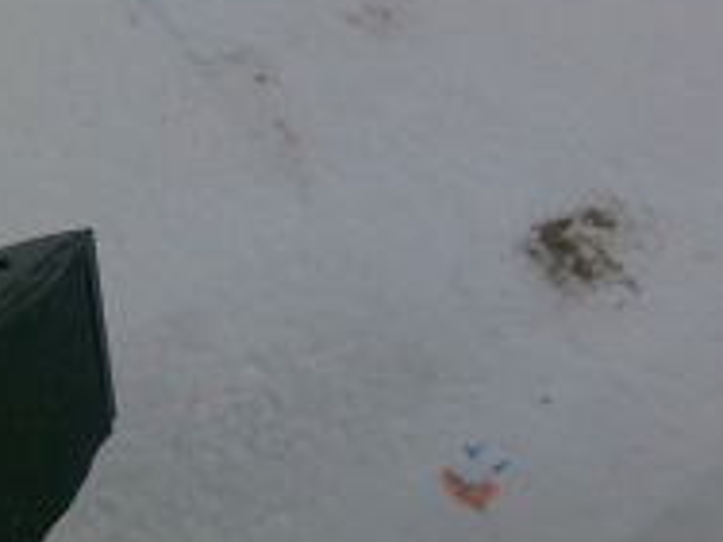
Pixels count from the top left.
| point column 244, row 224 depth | 16 cm |
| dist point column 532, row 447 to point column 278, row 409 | 4 cm |
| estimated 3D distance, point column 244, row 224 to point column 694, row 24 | 13 cm |
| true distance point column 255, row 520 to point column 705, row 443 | 8 cm |
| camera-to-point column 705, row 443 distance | 15 cm |
